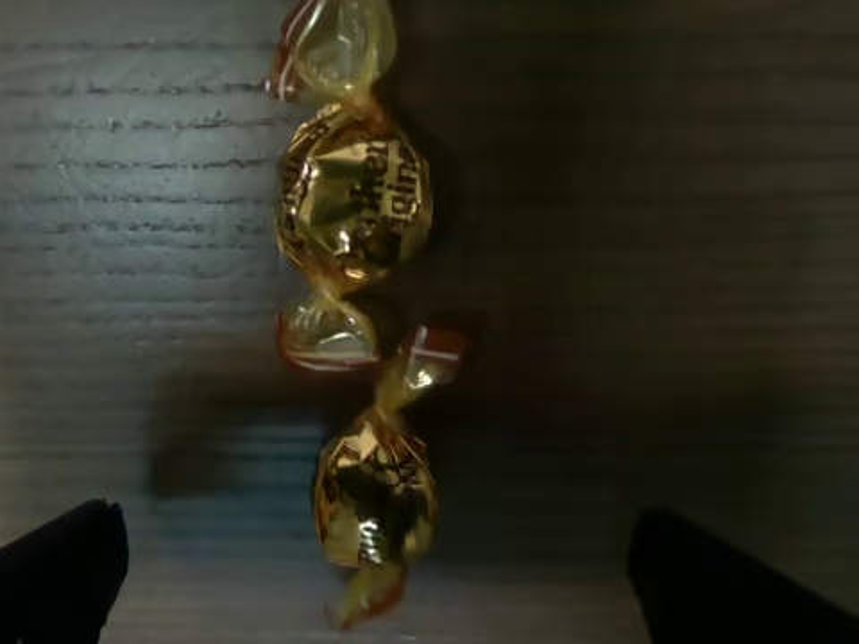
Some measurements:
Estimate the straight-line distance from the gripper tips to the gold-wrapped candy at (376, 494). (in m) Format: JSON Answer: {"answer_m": 0.006}
